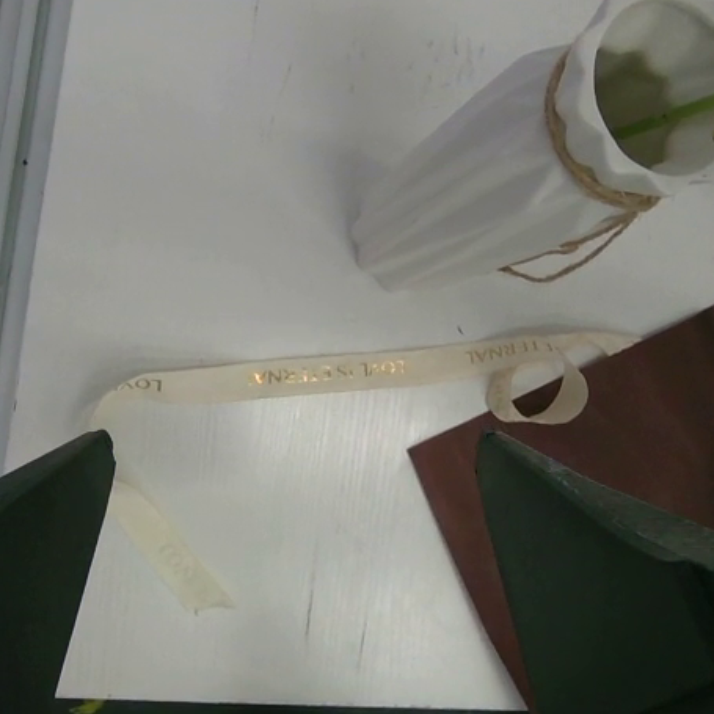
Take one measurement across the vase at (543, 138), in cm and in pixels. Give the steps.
Physical size: about 7.3 cm
Opposite edges: (510, 68), (589, 235)
Size in pixels = sqrt((589 - 510)^2 + (235 - 68)^2) = 185 px
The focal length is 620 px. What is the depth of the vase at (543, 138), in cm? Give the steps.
Depth = focal length * physical size / size in pixels = 620 * 7.3 / 185 = 24.5 cm
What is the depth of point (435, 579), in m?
0.438
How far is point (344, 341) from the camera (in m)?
0.424
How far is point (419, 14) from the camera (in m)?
0.435
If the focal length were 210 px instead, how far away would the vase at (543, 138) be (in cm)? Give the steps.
Depth = focal length * physical size / size in pixels = 210 * 7.3 / 185 = 8.3 cm
